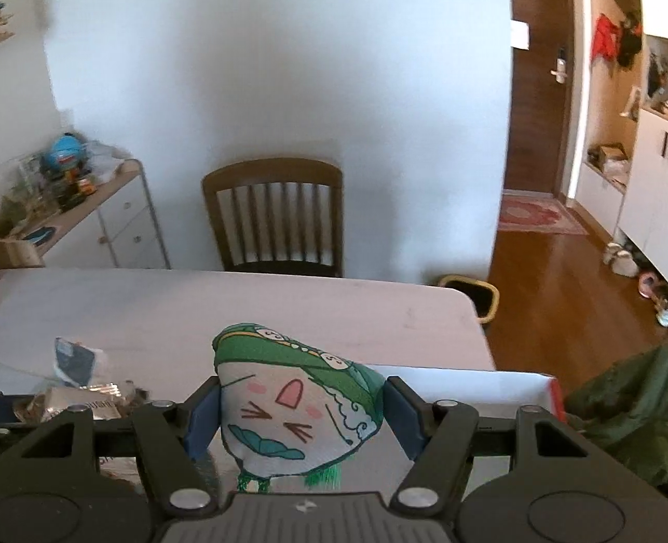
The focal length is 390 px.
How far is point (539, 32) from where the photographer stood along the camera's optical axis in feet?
6.94

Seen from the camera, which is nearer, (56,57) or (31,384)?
(31,384)

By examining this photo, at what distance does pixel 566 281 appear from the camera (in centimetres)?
190.3

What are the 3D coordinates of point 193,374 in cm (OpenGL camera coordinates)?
(-19.3, -14.2, -50.2)

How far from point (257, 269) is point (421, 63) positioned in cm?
86.6

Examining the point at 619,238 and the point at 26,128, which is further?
the point at 619,238

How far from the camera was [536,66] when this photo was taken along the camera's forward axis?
225.7 centimetres

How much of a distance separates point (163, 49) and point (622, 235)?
2630mm

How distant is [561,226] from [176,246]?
2.43 metres

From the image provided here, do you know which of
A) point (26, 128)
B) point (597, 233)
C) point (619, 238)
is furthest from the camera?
point (597, 233)

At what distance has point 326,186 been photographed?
3.969ft

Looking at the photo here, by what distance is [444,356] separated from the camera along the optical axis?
0.51 metres

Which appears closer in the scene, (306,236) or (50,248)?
(50,248)

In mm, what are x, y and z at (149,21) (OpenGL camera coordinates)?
(-588, 845, -988)

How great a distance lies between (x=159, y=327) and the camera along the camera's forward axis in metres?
0.59

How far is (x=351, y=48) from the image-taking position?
1.04m

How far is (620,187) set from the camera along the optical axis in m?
1.98

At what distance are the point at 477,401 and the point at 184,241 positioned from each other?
1345mm

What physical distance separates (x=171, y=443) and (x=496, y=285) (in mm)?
2051

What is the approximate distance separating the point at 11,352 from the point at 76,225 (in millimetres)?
519

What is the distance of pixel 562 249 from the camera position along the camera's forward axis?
85.85 inches

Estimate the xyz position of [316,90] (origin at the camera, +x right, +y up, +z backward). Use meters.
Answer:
(-0.047, 0.567, -1.130)

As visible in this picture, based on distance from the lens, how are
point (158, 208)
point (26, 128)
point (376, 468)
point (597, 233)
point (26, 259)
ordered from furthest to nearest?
1. point (597, 233)
2. point (158, 208)
3. point (26, 128)
4. point (26, 259)
5. point (376, 468)
